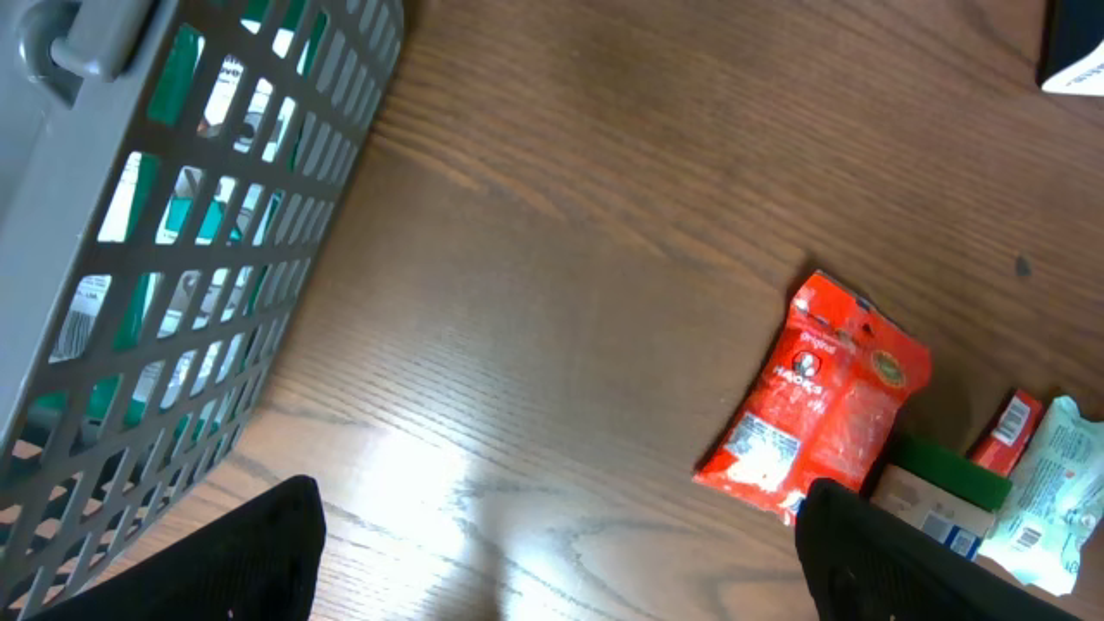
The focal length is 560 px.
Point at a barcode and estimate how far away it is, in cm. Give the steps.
Location: (1013, 420)
Edge pixels: (1002, 440), (1023, 403)
Apparent size = sqrt((1023 - 1002)^2 + (440 - 403)^2) = 43 px
Physical size: about 3.2 cm
Depth = focal length * physical size / apparent size = 560 * 3.2 / 43 = 41.7 cm
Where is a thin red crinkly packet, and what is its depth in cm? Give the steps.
Location: (846, 370)
Edge pixels: (767, 510), (876, 310)
Apparent size = sqrt((876 - 767)^2 + (510 - 310)^2) = 228 px
Physical size: about 16.0 cm
Depth = focal length * physical size / apparent size = 560 * 16.0 / 228 = 39.3 cm
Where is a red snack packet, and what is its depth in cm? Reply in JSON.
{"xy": [997, 451], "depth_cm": 40.6}
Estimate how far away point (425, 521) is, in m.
0.405
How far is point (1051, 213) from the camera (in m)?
0.405
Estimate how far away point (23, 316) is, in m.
0.126
